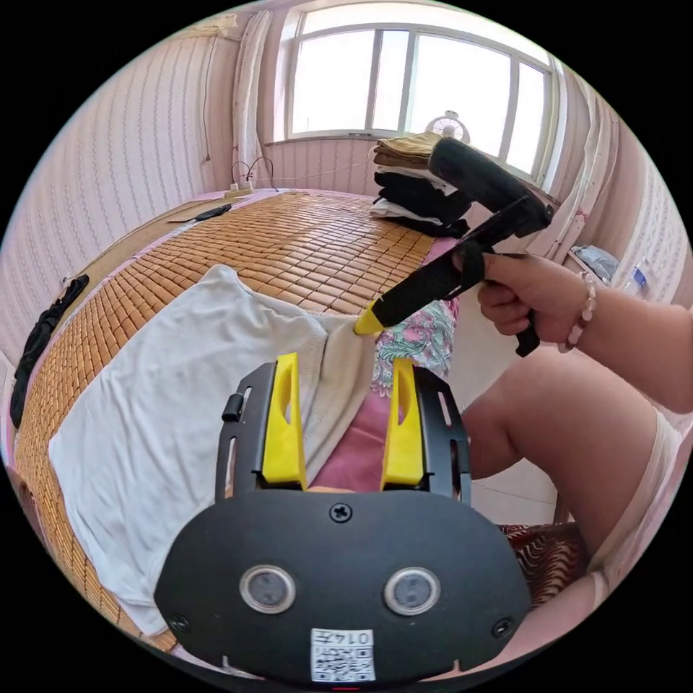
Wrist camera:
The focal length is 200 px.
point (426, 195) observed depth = 19.2 inches
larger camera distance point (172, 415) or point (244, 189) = Point (244, 189)
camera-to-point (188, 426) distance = 6.6 inches
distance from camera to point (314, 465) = 6.6 inches
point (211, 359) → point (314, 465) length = 6.9 inches
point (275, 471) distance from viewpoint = 2.4 inches
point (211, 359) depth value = 8.6 inches
